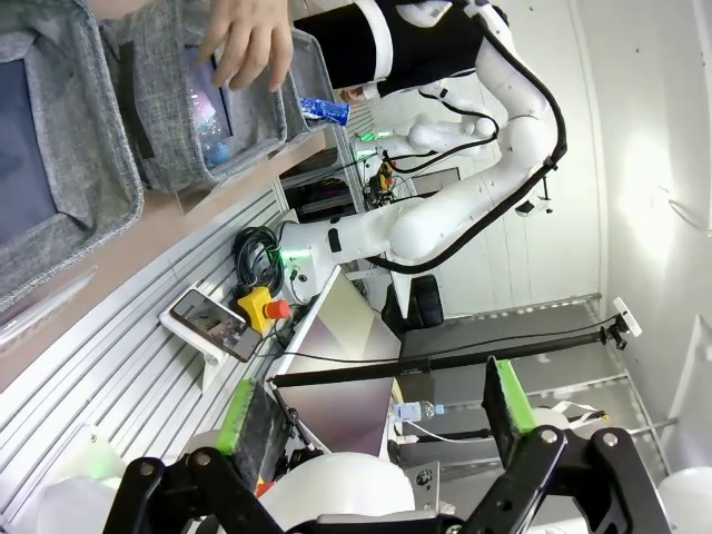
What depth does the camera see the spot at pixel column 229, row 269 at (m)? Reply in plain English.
The distance from the camera to the spot at pixel column 229, row 269 is 0.786 m.
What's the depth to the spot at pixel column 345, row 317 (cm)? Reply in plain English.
The camera is separated from the spot at pixel column 345, row 317 by 117.2 cm.
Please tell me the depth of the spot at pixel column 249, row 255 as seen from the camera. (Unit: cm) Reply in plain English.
The camera is separated from the spot at pixel column 249, row 255 by 83.7 cm.
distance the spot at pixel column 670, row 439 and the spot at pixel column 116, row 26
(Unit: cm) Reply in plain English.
The vector from the spot at pixel column 670, row 439 to the spot at pixel column 116, row 26 has a length of 352.2 cm.
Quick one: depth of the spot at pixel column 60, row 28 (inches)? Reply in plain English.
Looking through the camera, the spot at pixel column 60, row 28 is about 9.4 in away.
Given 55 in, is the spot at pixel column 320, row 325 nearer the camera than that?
Yes
